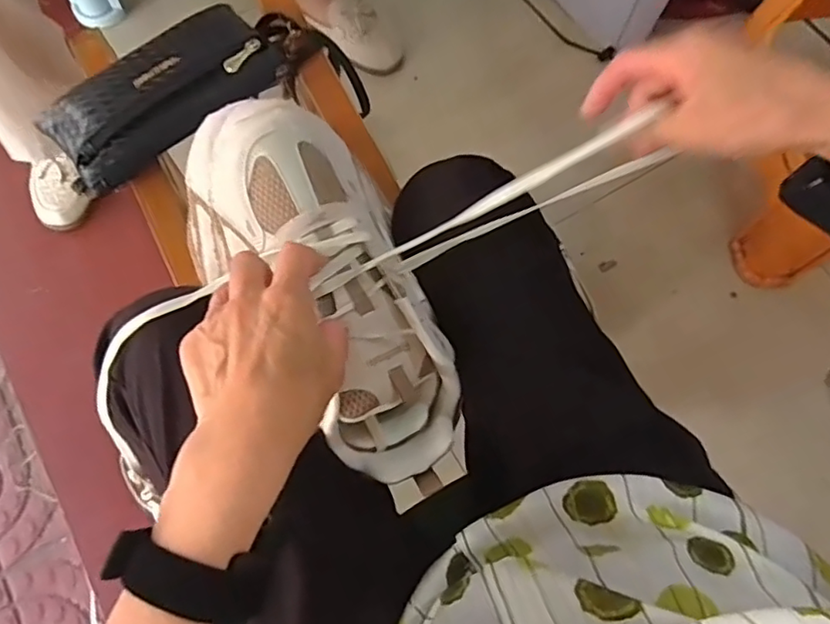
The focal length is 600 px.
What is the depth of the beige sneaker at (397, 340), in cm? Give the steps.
Edges: (206, 117), (462, 474)
Actual span across the line of sight ≈ 32.0 cm
Span in the image = √((462 - 206)² + (474 - 117)²) = 439 px
Depth = focal length × actual span / span in the image = 600 × 32.0 / 439 = 43.7 cm
